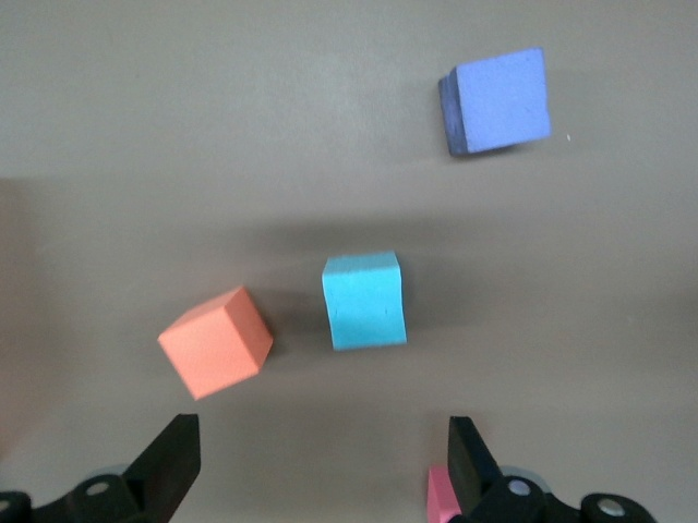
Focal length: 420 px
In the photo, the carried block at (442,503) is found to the right of the gripper.
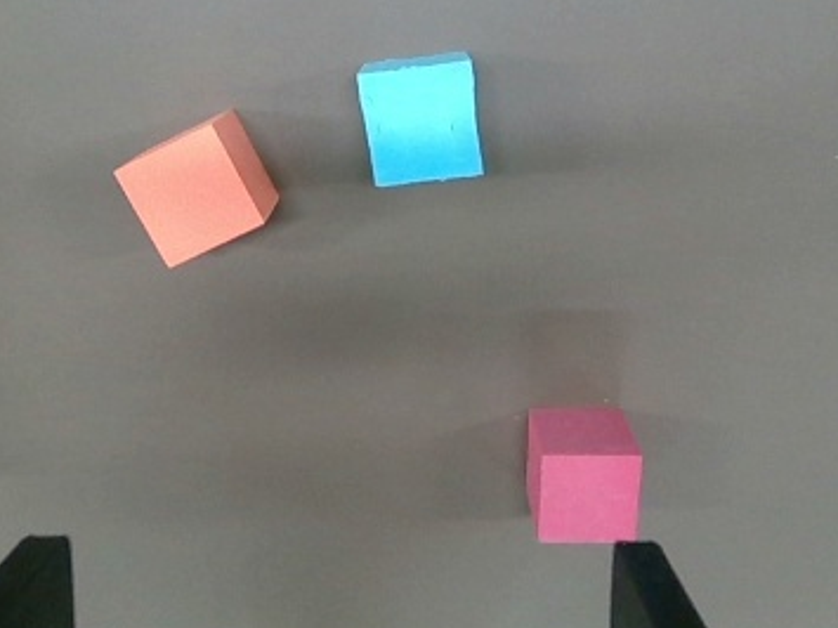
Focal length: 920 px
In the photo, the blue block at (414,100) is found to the right of the gripper.
